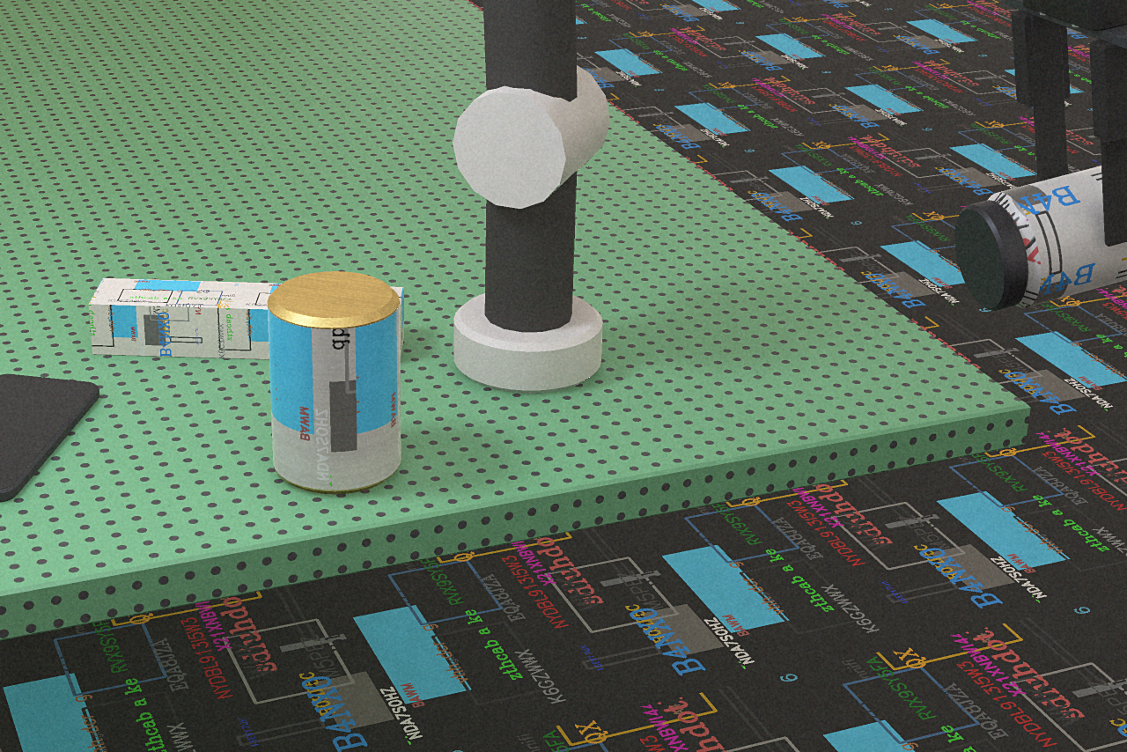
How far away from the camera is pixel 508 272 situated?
1.262m

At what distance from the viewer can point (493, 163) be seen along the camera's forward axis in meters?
1.222

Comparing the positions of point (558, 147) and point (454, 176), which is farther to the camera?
point (454, 176)

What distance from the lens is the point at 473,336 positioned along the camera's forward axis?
1.274m

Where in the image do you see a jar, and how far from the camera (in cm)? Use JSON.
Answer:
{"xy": [1038, 243], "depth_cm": 110.6}

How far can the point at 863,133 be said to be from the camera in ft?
12.597

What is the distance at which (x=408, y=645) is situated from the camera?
2.218m

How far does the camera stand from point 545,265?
4.129 feet

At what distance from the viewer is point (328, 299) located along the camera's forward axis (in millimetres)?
1127

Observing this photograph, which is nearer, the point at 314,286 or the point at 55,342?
the point at 314,286

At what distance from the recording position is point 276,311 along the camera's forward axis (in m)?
1.118

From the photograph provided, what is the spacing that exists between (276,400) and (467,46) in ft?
2.904

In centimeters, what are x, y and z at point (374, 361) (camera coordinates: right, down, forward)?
(-10.5, -0.8, 112.3)

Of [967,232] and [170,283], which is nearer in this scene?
[967,232]

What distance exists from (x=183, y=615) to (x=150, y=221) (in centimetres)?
84.0

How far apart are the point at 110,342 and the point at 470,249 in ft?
0.982

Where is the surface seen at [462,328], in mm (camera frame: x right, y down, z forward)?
(-64, -30, 1285)
